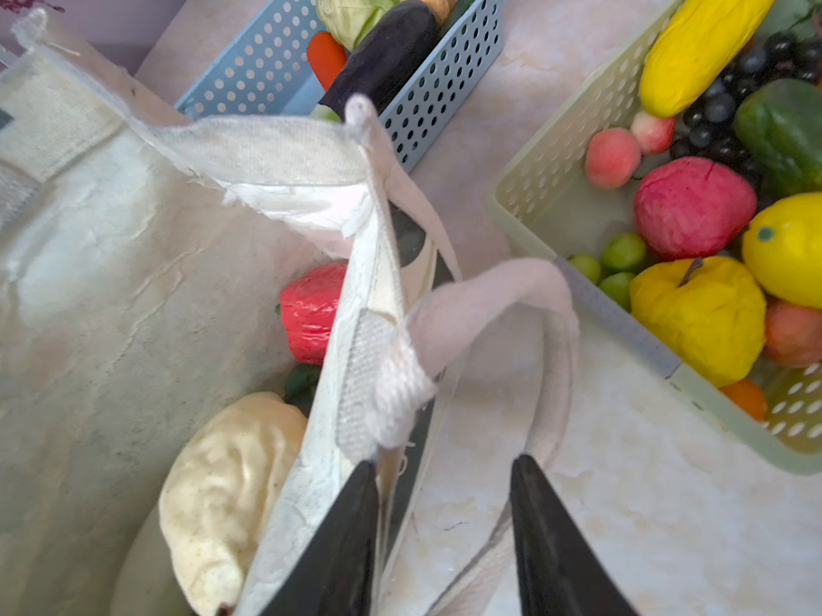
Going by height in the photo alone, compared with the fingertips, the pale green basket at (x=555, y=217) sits higher.
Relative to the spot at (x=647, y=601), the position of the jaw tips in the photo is higher.
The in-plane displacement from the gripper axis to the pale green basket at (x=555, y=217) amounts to 10 cm right and 3 cm down.
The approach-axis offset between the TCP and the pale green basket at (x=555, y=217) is 24 cm.
